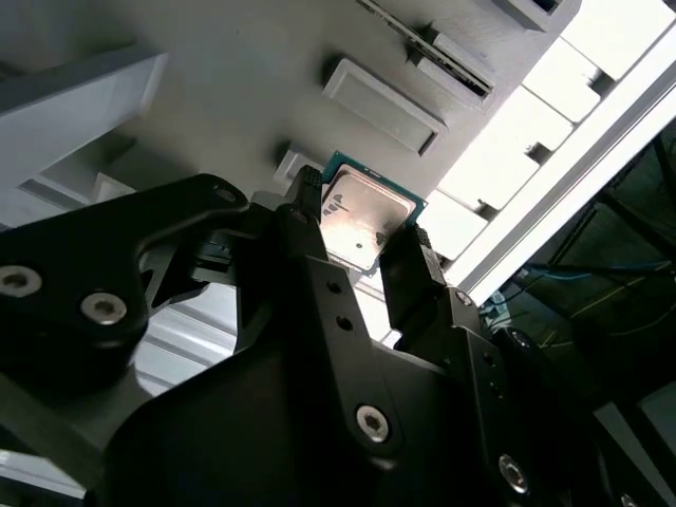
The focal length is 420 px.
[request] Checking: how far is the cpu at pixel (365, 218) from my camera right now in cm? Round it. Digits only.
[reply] 15
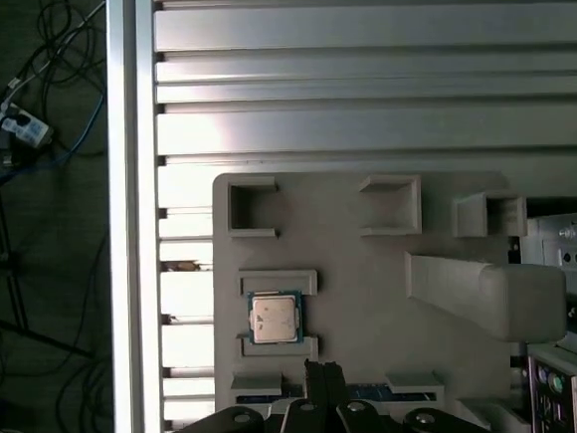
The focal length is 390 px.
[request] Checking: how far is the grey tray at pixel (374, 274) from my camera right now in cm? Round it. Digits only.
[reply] 29
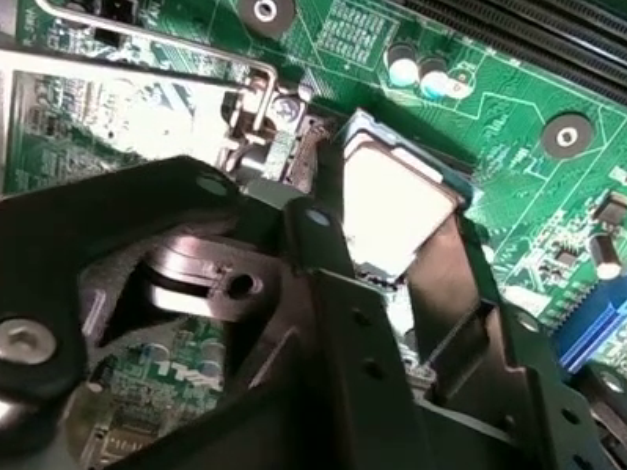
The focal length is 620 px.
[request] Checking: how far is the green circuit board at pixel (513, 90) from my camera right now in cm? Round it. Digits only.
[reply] 14
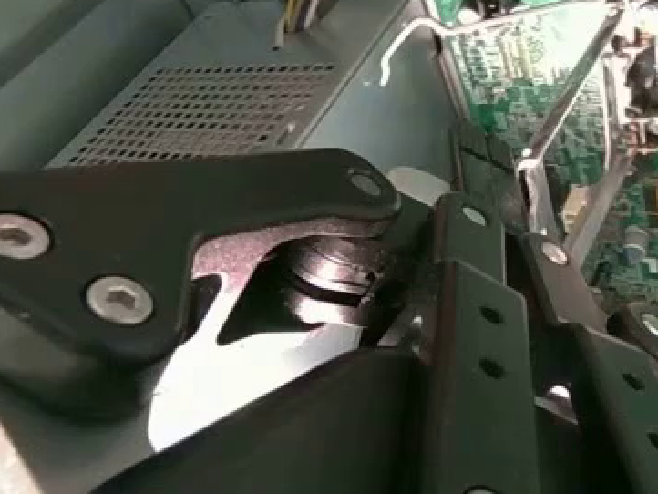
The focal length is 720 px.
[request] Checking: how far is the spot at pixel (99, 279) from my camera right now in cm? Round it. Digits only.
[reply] 8
